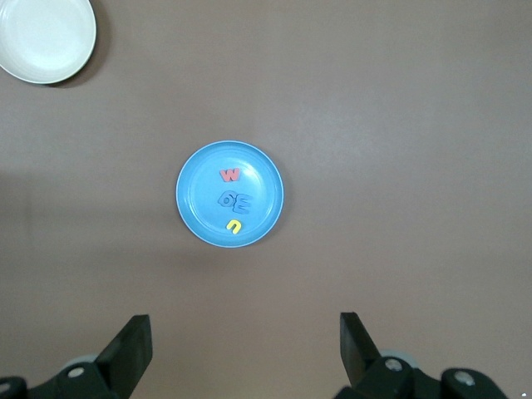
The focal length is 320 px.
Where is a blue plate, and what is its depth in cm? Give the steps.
Location: (229, 193)
Opposite edges: (176, 194), (283, 194)
Span in pixels = 283 - 176 = 107 px
Physical span ≈ 19.6 cm
Distance from the camera = focal length * physical span / span in pixels = 320 * 19.6 / 107 = 58.6 cm
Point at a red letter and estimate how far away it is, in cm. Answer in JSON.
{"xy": [229, 174], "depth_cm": 61.0}
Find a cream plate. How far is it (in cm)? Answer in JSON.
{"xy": [46, 35], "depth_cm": 57.9}
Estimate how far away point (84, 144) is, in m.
0.605
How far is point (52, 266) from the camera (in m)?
0.628
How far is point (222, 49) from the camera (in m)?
0.590
